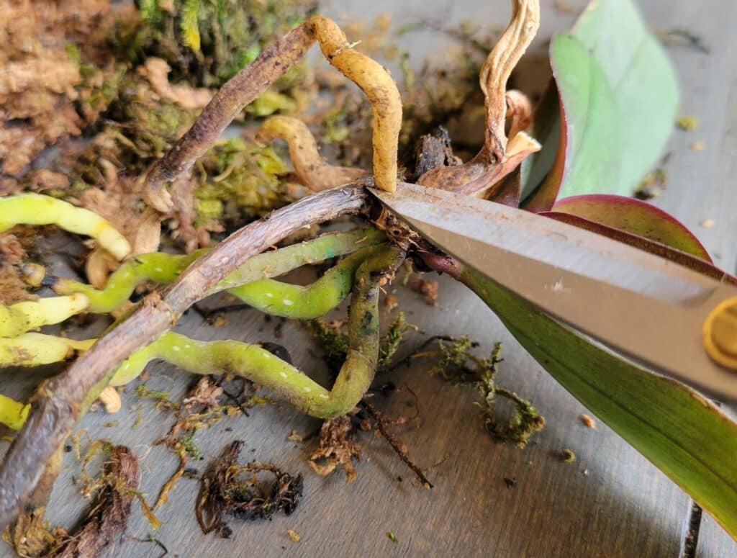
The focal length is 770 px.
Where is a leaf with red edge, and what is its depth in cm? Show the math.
Position in the image: (633, 220)
Endpoints: (559, 199), (708, 253)
Size in the image = sqrt((708 - 559)**2 + (253 - 199)**2) = 158 px
Physical size ~ 2.6 cm
Distance = focal length * physical size / size in the image = 770 * 2.6 / 158 = 12.7 cm
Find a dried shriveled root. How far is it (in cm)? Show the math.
Position in the image: (263, 82)
Endpoints: (142, 179), (387, 73)
Size in the image = sqrt((387 - 142)**2 + (179 - 73)**2) = 267 px
Physical size ~ 3.9 cm
Distance = focal length * physical size / size in the image = 770 * 3.9 / 267 = 11.2 cm
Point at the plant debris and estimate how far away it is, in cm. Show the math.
Position in the image: (489, 390)
Endpoints: (441, 340), (530, 437)
Size in the image = sqrt((530 - 441)**2 + (437 - 340)**2) = 132 px
Physical size ~ 2.2 cm
Distance = focal length * physical size / size in the image = 770 * 2.2 / 132 = 12.8 cm
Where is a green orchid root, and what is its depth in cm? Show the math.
Position in the image: (237, 278)
Endpoints: (57, 292), (384, 240)
Size in the image = sqrt((384 - 57)**2 + (292 - 240)**2) = 331 px
Physical size ~ 5.3 cm
Distance = focal length * physical size / size in the image = 770 * 5.3 / 331 = 12.3 cm
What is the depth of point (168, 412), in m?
0.126
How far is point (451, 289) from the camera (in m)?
0.148
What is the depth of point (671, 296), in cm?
9.7
